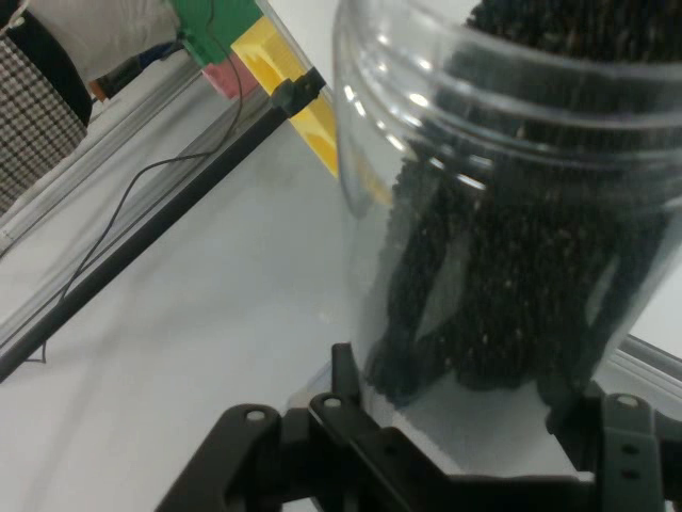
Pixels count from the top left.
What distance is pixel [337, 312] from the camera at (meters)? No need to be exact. 1.1 m, roughly.
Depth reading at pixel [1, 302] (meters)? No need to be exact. Around 2.1 m.
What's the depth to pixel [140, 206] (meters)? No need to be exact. It's roughly 2.0 m from the lens.
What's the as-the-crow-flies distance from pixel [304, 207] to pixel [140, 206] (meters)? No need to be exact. Somewhere around 0.8 m.
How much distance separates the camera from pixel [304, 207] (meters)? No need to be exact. Somewhere near 1.4 m.
